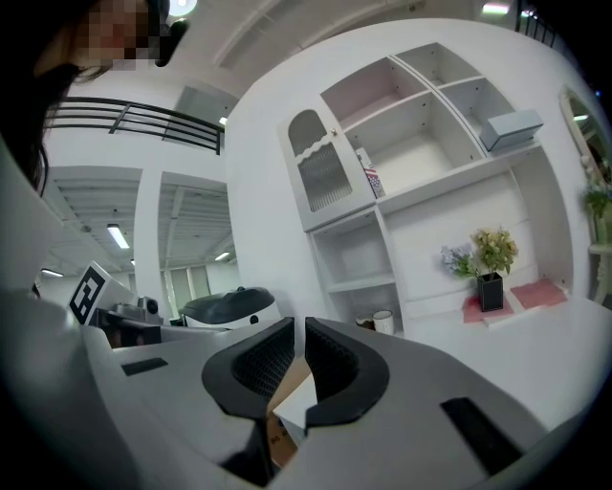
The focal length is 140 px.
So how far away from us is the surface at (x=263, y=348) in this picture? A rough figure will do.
Approx. 75 millimeters
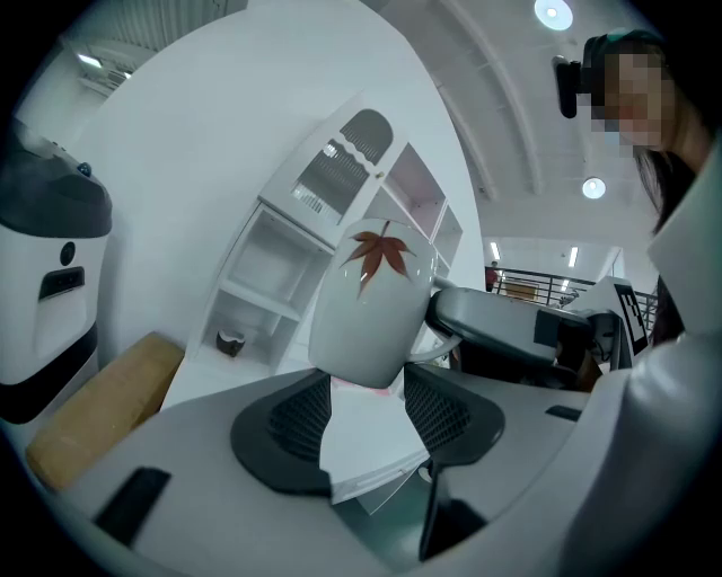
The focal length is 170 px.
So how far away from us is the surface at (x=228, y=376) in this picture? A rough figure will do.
Approx. 386 millimeters
